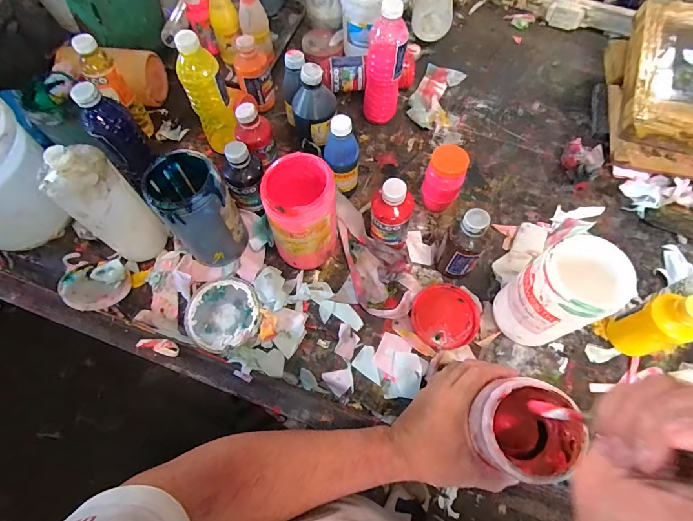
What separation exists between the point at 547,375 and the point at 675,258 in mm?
287

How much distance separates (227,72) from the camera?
764mm

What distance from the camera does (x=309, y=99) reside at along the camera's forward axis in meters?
0.570

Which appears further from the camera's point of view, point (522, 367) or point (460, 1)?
point (460, 1)

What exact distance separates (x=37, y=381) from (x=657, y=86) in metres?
2.001

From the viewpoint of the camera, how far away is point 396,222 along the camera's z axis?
1.794 feet

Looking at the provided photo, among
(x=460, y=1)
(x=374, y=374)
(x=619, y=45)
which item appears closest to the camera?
(x=374, y=374)

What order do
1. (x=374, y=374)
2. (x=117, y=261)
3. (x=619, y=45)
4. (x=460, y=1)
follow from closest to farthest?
(x=374, y=374) < (x=117, y=261) < (x=619, y=45) < (x=460, y=1)

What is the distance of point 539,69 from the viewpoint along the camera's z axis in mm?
784

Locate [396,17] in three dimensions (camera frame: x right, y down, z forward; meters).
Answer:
(0.073, -0.355, 0.554)

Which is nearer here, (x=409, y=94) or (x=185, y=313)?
(x=185, y=313)

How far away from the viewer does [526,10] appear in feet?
2.780

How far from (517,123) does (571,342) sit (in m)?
0.419

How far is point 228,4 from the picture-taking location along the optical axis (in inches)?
27.12

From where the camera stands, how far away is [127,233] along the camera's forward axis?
55.3 cm

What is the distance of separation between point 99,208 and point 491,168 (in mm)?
618

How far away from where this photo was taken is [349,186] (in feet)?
2.041

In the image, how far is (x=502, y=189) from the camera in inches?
25.82

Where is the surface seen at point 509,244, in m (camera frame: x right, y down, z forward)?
(0.262, -0.026, 0.605)

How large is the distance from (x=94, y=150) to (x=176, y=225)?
13.2 cm

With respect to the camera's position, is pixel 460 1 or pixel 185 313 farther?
pixel 460 1

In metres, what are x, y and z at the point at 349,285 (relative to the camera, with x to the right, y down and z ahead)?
(0.005, 0.039, 0.576)

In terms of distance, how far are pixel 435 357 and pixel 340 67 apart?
55.1 centimetres
